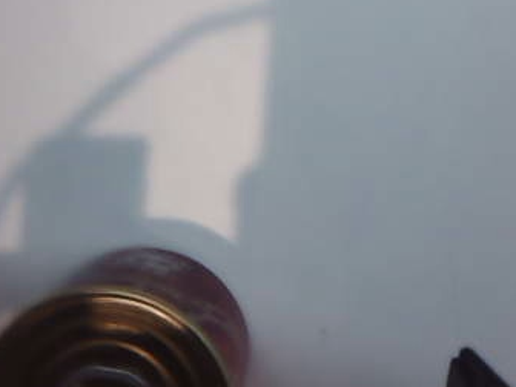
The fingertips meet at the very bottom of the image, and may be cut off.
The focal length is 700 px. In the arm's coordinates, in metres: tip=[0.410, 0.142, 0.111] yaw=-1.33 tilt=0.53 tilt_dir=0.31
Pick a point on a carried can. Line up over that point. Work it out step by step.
Carried can: at (117, 377)
Where the gripper would land: (242, 244)
Gap right in the image ≈ -0.022 m
Gap up in the image ≈ -0.017 m
Image right, in the arm's axes = (cos(yaw), sin(yaw)) = (cos(-1.33), sin(-1.33)) = (0.238, -0.971)
Image up, in the arm's axes = (-sin(yaw), cos(yaw)) = (0.971, 0.238)
Move = gap right · image right + gap up · image up = -0.022 · (0.238, -0.971) + (-0.017) · (0.971, 0.238) = (-0.022, 0.017) m
New position = tip + move = (0.410, 0.142) + (-0.022, 0.017) = (0.388, 0.159) m
Length of the move = √((-0.022)² + 0.017²) = 0.028 m
Lined up already (within 0.02 m)? 0.028 ≥ 0.02, so no
